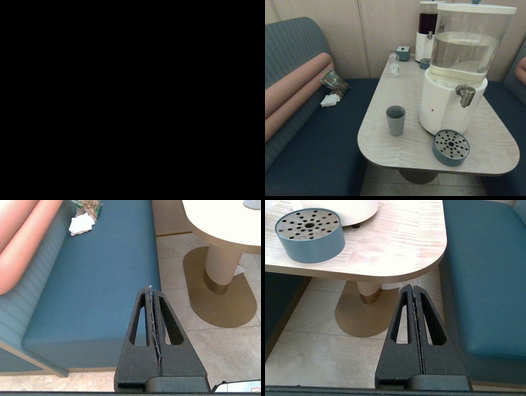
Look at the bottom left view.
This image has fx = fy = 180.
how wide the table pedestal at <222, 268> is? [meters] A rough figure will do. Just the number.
0.40
